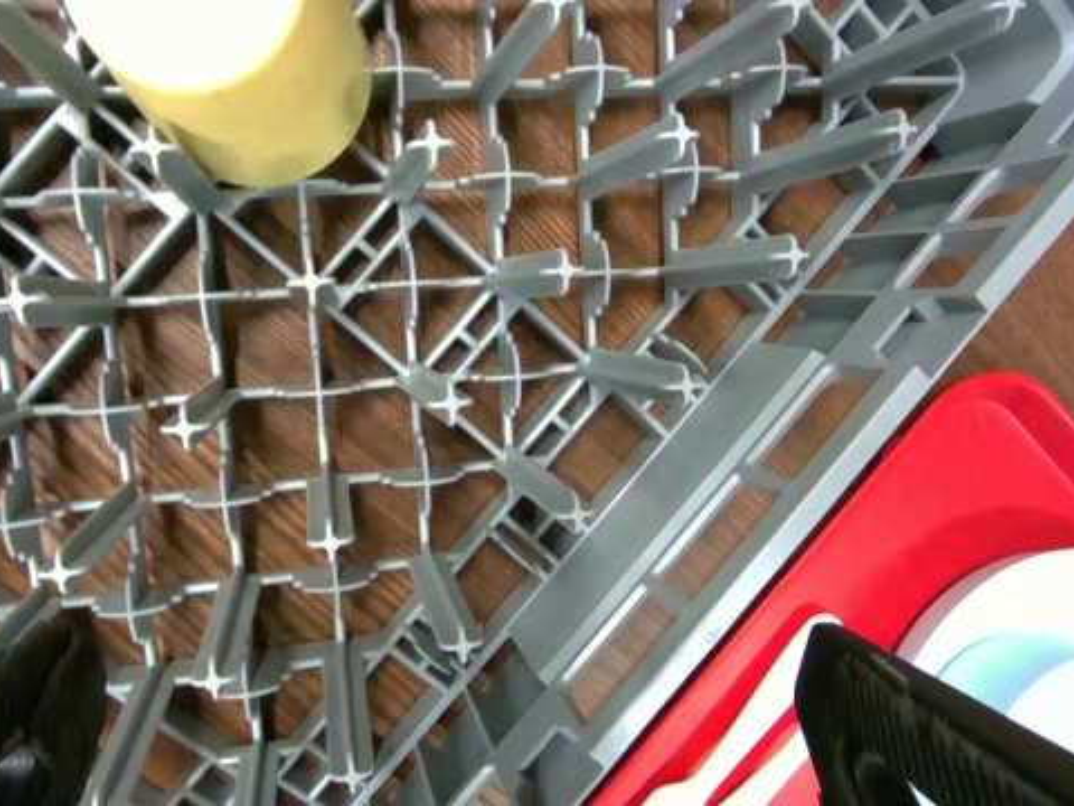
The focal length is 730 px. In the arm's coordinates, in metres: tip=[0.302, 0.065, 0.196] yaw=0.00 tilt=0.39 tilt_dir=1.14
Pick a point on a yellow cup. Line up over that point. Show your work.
Yellow cup: at (242, 70)
Spot straight below the gripper: (361, 434)
Gap right in the image ≈ -0.034 m
Gap up in the image ≈ 0.103 m
Image right, in the arm's axes = (cos(yaw), sin(yaw)) = (cos(0.00), sin(0.00)) = (1.000, 0.000)
Image up, in the arm's axes = (-sin(yaw), cos(yaw)) = (0.000, 1.000)
Move = gap right × image right + gap up × image up = -0.034 × (1.000, 0.000) + 0.103 × (0.000, 1.000) = (-0.034, 0.103) m
Target = tip + move = (0.302, 0.065) + (-0.034, 0.103) = (0.268, 0.168) m
Distance to move = √((-0.034)² + 0.103²) = 0.108 m
Lined up before the move (within 0.02 m)? 0.108 ≥ 0.02, so no
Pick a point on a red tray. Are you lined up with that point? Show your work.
Red tray: at (994, 484)
Spot straight below the gripper: (361, 434)
Gap right in the image ≈ 0.314 m
Gap up in the image ≈ -0.028 m
Image right, in the arm's axes = (cos(yaw), sin(yaw)) = (cos(0.00), sin(0.00)) = (1.000, 0.000)
Image up, in the arm's axes = (-sin(yaw), cos(yaw)) = (0.000, 1.000)
Move = gap right × image right + gap up × image up = 0.314 × (1.000, 0.000) + (-0.028) × (0.000, 1.000) = (0.314, -0.028) m
Target = tip + move = (0.302, 0.065) + (0.314, -0.028) = (0.616, 0.037) m
Distance to move = √(0.314² + (-0.028)²) = 0.315 m
Lined up (within 0.02 m)? 0.315 ≥ 0.02, so no
